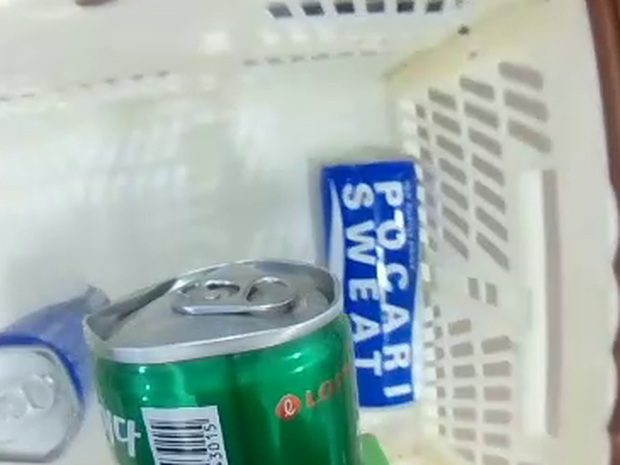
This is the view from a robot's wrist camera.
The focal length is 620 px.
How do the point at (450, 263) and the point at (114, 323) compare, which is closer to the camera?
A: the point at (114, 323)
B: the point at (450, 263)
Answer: A
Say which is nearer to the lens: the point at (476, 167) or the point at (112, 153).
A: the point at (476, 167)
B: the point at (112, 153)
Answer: A
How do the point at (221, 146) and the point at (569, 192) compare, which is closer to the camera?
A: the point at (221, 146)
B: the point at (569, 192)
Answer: B
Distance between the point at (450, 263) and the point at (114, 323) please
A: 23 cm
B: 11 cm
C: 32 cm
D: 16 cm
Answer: A
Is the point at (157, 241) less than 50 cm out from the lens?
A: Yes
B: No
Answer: A
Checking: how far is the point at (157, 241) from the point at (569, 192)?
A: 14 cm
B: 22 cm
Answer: B
